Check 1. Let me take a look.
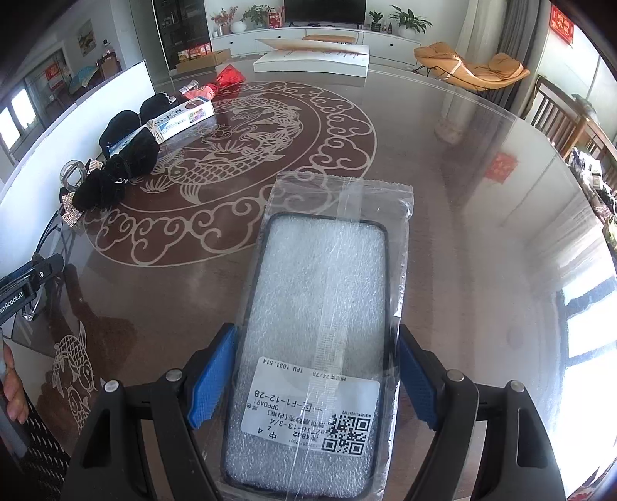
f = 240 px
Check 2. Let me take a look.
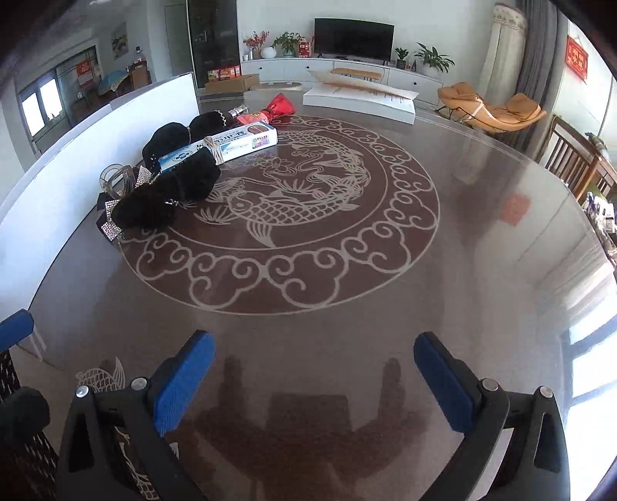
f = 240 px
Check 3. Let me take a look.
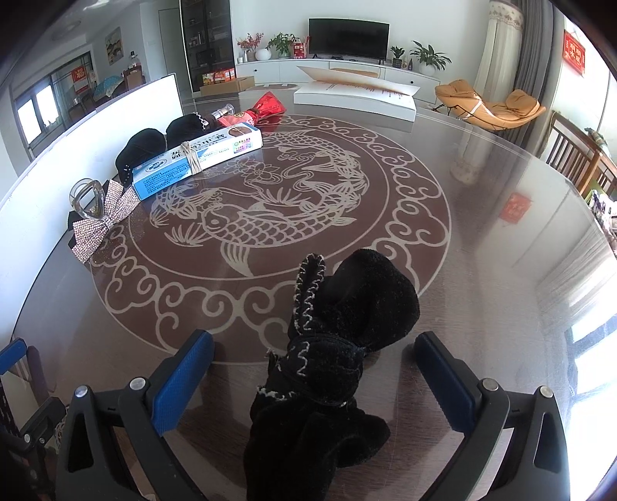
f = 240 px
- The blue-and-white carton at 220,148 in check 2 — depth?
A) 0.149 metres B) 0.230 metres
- B)
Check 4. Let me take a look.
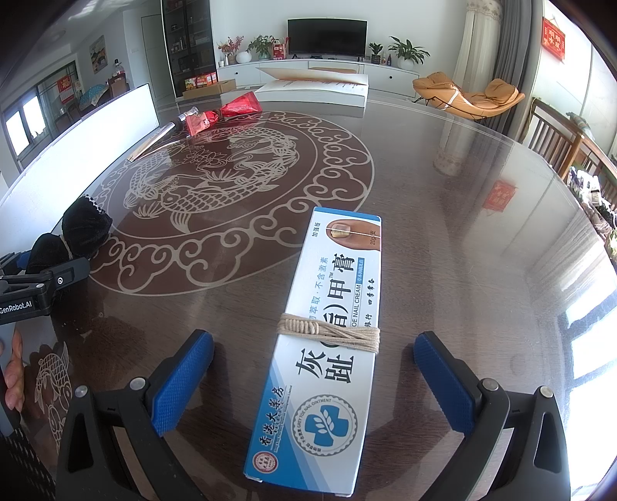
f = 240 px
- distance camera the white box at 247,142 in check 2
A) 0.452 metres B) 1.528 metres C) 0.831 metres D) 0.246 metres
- D)
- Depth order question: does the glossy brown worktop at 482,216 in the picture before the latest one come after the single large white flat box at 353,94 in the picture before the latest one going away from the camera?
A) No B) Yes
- A)
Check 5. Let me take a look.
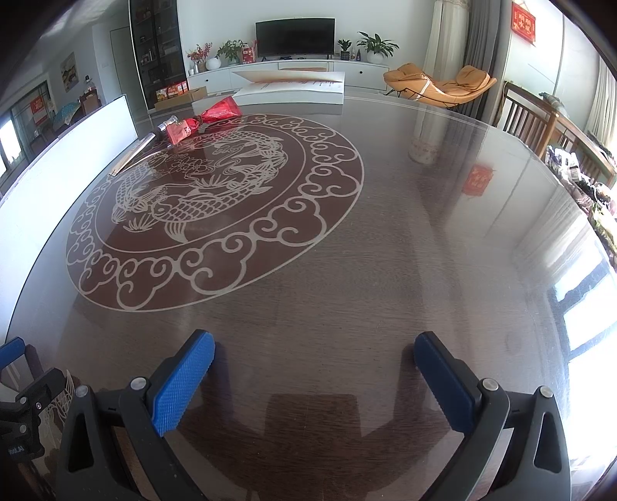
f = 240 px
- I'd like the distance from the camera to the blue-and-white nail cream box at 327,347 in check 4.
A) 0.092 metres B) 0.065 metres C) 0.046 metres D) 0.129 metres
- A)
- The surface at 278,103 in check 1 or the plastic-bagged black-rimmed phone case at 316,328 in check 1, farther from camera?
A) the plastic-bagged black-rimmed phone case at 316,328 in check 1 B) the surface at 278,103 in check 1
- B)
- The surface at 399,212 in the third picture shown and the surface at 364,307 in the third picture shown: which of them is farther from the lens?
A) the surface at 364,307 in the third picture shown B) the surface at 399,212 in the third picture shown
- B)
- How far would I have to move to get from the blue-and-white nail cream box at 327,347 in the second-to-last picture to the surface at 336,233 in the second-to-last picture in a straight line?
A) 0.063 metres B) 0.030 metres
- A)
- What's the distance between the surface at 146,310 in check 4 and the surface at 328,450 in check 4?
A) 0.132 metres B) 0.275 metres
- A)
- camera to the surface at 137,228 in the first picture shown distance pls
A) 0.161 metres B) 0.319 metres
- A)
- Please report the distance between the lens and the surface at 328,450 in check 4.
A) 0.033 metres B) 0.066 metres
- B)
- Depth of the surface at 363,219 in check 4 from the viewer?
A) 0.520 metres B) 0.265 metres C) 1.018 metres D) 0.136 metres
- D)
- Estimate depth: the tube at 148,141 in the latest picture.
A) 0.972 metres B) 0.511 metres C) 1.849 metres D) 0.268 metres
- D)
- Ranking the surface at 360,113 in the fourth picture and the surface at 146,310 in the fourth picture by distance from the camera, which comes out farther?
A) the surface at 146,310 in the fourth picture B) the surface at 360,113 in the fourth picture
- B)
